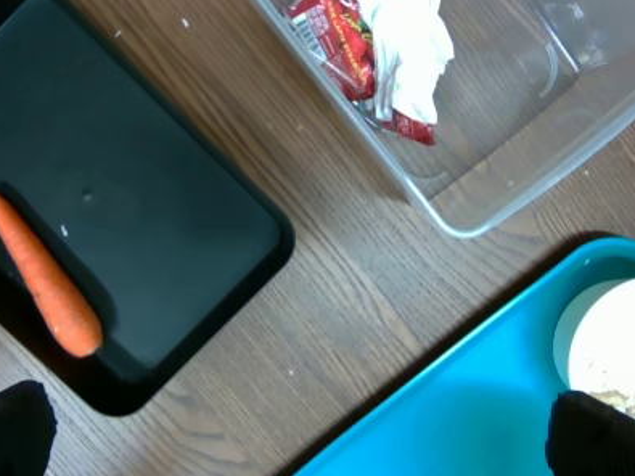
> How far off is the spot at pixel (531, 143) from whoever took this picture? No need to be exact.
39 cm.
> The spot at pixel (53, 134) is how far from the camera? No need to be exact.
37 cm.
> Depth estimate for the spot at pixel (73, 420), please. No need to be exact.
39 cm.
